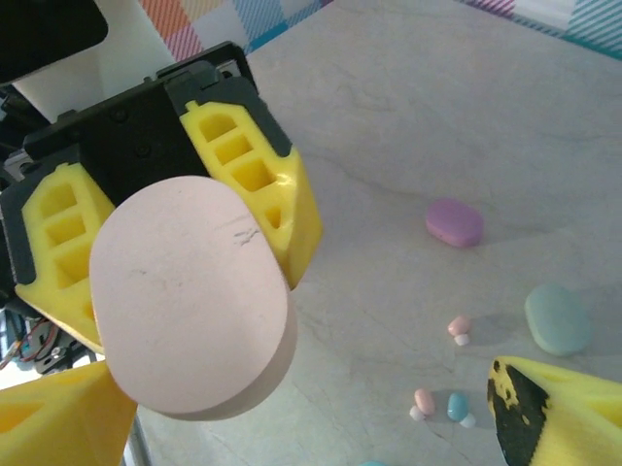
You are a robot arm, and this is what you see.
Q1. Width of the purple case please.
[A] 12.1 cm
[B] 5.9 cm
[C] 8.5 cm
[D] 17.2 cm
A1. B

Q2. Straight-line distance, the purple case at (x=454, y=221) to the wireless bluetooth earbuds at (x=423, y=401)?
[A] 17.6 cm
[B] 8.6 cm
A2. A

